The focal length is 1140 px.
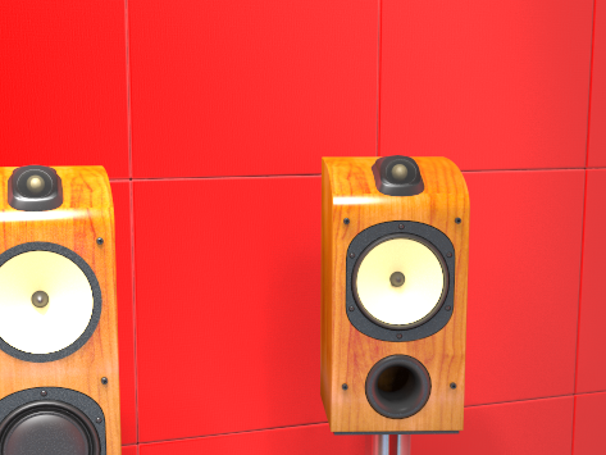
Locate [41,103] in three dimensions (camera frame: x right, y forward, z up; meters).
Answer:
(-0.46, 2.00, 0.22)

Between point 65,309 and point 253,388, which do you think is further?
point 253,388

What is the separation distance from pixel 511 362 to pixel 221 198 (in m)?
0.76

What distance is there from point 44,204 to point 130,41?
628 mm

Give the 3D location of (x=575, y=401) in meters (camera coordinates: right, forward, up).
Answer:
(0.61, 2.52, -0.39)

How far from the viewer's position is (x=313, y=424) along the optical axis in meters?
2.27

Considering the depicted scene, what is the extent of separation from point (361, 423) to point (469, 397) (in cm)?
75

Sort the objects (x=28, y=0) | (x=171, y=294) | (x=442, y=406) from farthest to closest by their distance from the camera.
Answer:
(x=171, y=294) > (x=28, y=0) > (x=442, y=406)

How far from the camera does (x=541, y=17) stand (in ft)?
7.84

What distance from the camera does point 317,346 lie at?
2257 millimetres

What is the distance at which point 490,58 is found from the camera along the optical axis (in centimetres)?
235

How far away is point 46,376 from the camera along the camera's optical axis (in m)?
1.51

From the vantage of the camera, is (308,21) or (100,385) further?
(308,21)

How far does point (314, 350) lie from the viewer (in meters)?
2.26

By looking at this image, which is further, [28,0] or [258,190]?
[258,190]

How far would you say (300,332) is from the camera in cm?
224

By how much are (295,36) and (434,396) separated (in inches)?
31.5

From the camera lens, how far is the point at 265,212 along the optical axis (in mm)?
2187

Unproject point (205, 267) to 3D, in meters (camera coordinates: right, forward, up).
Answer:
(-0.18, 2.15, -0.08)

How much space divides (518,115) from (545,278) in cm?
35

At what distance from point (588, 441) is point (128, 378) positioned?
3.57ft

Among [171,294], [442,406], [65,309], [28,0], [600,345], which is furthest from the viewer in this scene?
[600,345]

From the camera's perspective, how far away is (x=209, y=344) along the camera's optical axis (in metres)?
2.17
